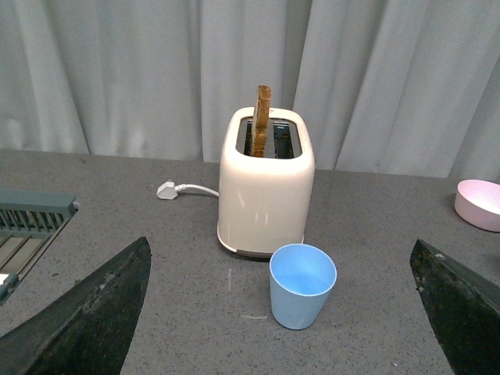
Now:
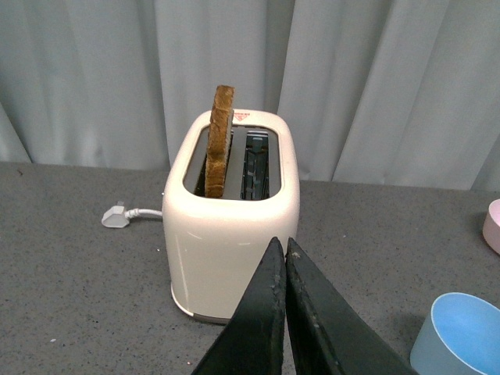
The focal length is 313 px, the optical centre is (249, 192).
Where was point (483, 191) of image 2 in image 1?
[457, 179]
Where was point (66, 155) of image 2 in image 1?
[118, 148]
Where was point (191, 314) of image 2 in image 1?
[235, 250]
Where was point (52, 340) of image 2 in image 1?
hidden
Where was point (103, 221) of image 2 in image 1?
[158, 193]
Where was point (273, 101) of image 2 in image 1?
[288, 104]
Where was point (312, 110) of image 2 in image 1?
[318, 111]
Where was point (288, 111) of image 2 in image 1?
[300, 111]
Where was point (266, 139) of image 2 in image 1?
[287, 127]
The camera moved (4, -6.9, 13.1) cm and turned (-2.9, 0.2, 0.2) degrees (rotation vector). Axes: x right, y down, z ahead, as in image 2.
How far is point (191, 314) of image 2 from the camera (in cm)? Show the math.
Match in image 1: (235, 250)
Lens distortion: small
Without the rotation = (235, 250) rotated by (2.9, -0.2, -0.2) degrees = (234, 234)
Disparity in y = 234 − 314 = -80 px
Pixels from centre = 234 − 192 = 42 px
Depth = (focal length × move down − pixels from centre × move ahead) / disparity = (313 × (-6.9) − 42 × 13.1) / (-80) = (-2159.7 − 550.2) / (-80) = -2709.9 / (-80) = 33.9 cm
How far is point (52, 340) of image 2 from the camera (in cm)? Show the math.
Match in image 1: hidden, so can't triangulate
Estimated depth ≈ 32.5 cm
